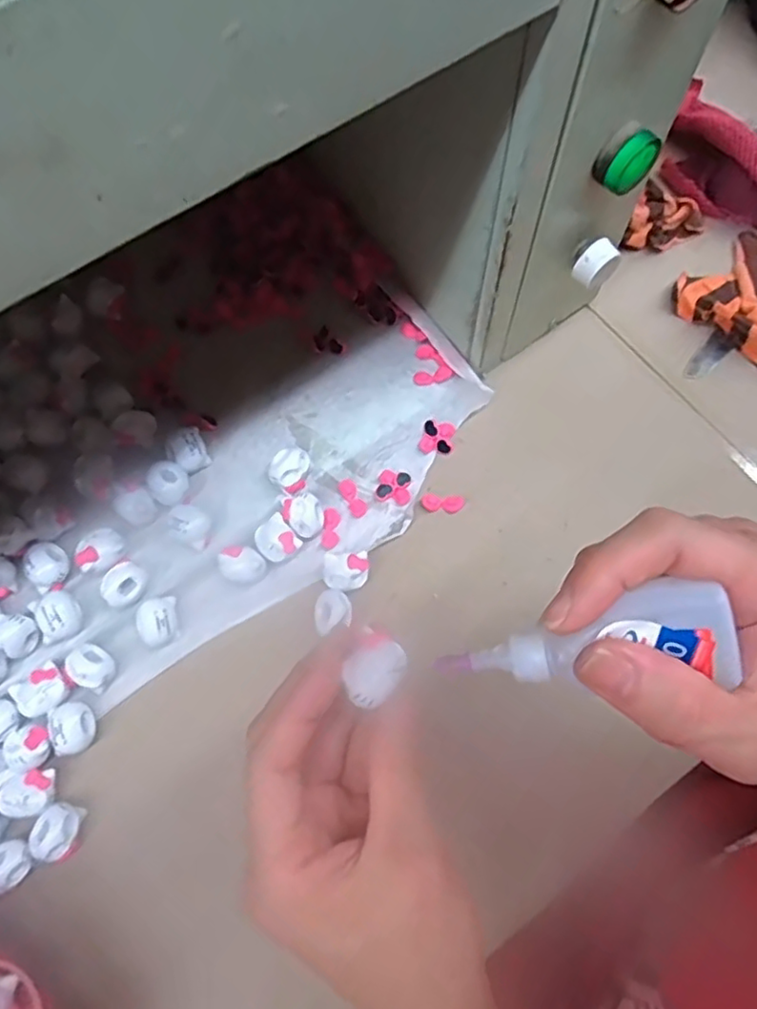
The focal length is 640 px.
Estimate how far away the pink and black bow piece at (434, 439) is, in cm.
40.3
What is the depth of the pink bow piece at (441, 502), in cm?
38.7
